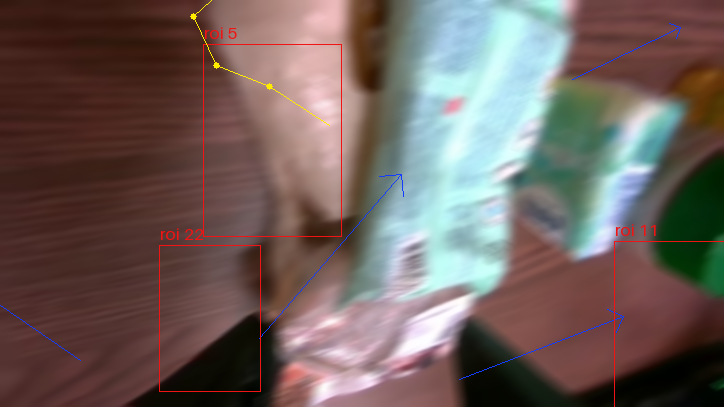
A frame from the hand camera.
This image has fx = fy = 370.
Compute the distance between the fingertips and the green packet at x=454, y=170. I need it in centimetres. 6.9 centimeters
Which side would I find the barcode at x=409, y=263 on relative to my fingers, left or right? right
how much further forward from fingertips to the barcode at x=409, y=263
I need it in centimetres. 4.4 centimeters
